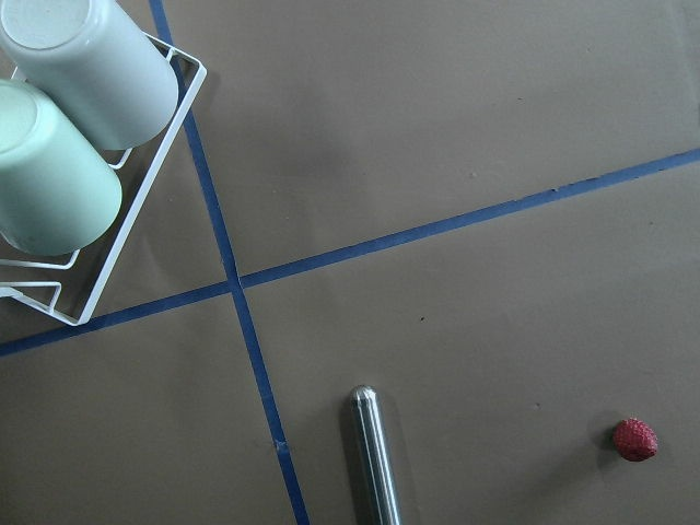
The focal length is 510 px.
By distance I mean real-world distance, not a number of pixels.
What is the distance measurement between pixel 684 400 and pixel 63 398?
1.623 ft

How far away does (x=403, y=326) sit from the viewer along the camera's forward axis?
405mm

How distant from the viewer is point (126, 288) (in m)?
0.403

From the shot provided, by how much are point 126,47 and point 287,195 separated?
0.164 metres

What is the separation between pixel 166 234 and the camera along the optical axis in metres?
0.403

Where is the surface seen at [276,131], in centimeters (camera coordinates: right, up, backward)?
(-5.9, 10.6, -40.4)

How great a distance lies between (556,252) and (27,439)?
44.6 cm

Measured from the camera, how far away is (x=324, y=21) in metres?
0.403

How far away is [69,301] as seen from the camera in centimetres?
40.0

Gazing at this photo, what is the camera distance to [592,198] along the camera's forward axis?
1.330 ft

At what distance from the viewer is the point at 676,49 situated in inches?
15.96

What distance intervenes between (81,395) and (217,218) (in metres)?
0.177

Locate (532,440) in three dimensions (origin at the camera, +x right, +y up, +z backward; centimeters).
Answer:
(14.5, -13.9, -40.5)

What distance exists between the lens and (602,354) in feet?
1.331

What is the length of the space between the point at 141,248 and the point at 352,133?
0.190 meters

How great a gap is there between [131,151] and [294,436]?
0.260 metres

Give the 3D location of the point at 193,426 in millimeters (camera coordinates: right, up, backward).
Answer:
(-125, -127, -404)

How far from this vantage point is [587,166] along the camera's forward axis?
0.405 metres
